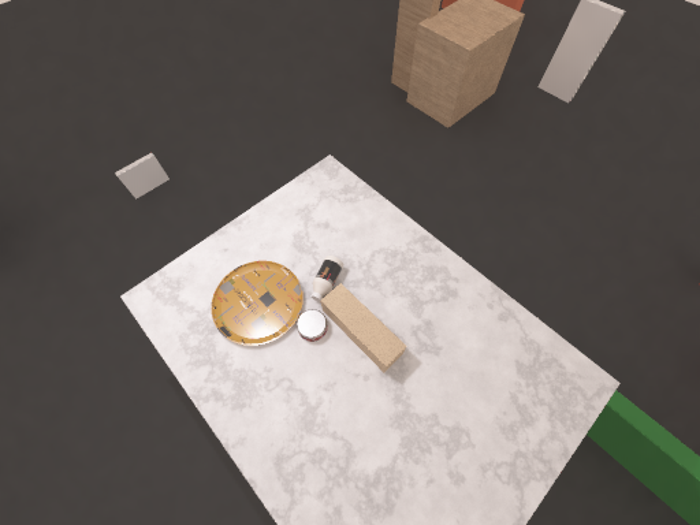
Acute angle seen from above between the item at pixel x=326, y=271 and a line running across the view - 67°
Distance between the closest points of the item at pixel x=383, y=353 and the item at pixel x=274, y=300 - 6 cm
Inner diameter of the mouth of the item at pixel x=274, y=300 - 26 cm
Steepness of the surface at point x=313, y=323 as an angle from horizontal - 0°
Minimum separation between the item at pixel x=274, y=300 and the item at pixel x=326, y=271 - 3 cm
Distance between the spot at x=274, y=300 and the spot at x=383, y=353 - 36 cm
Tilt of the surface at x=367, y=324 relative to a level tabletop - 0°
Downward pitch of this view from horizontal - 61°
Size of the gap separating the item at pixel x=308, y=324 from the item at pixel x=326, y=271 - 3 cm
